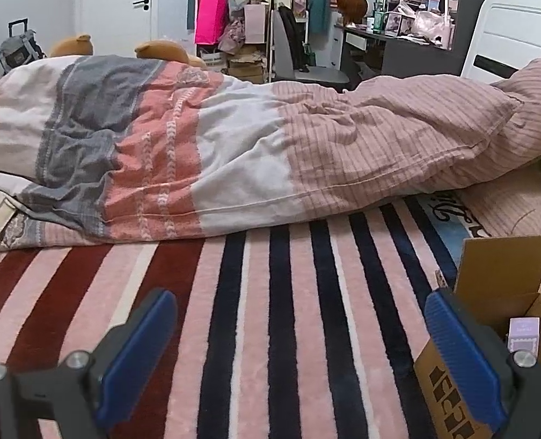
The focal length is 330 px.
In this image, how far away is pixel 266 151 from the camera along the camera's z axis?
52.3 cm

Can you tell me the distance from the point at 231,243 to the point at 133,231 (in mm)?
158

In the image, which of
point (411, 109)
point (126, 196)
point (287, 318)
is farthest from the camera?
point (411, 109)

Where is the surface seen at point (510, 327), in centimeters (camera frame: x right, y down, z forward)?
(25.7, 12.5, 27.6)

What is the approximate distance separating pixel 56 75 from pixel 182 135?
0.324 m

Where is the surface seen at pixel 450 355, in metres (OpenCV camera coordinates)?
(0.054, 0.044, 0.085)

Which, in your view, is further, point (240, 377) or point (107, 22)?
point (107, 22)

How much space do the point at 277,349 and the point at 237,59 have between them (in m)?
2.498

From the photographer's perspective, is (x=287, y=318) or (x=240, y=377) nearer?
(x=240, y=377)

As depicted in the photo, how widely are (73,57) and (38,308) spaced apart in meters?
0.514

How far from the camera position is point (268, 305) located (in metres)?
0.412

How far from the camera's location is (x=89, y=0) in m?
2.264

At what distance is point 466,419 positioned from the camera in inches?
8.25

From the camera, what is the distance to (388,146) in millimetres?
500

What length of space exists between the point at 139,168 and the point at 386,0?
228.4 cm

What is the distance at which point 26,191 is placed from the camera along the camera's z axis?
0.461 metres

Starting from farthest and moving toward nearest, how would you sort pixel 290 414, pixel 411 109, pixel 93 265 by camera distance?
pixel 411 109
pixel 93 265
pixel 290 414

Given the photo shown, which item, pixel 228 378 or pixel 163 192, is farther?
pixel 163 192

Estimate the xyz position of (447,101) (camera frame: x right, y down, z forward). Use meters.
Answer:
(0.310, -0.208, 0.493)

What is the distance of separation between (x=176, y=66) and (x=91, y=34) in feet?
9.013

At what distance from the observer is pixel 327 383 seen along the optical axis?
1.053 feet

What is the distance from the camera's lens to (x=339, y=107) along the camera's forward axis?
1.999 feet

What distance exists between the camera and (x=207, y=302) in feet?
1.351
